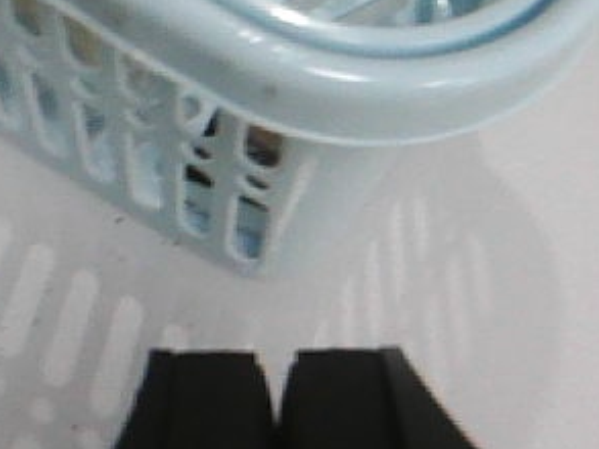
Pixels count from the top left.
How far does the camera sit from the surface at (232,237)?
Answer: 0.331 m
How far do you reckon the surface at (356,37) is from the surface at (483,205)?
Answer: 0.215 m
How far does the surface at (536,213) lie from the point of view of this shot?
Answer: 0.398 m
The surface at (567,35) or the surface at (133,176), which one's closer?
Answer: the surface at (567,35)
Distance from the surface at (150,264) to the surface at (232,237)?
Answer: 0.048 m
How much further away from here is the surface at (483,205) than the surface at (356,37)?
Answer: 0.204 m
